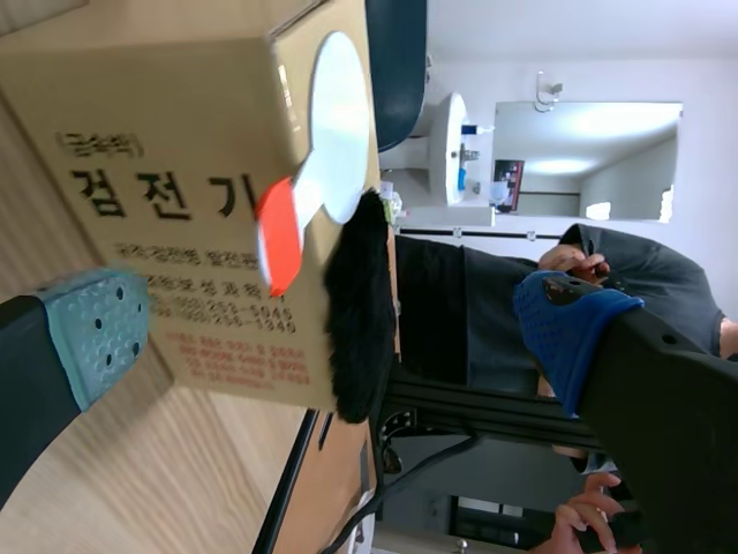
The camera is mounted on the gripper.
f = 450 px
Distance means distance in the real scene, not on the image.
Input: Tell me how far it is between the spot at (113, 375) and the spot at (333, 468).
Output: 51.3cm.
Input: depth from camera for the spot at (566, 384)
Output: 9.6cm.
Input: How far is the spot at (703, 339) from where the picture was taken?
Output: 88.7cm.
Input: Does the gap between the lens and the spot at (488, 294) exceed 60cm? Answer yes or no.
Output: Yes.
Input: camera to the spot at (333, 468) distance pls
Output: 56.2cm.
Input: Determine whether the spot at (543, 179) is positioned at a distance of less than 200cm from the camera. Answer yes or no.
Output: No.
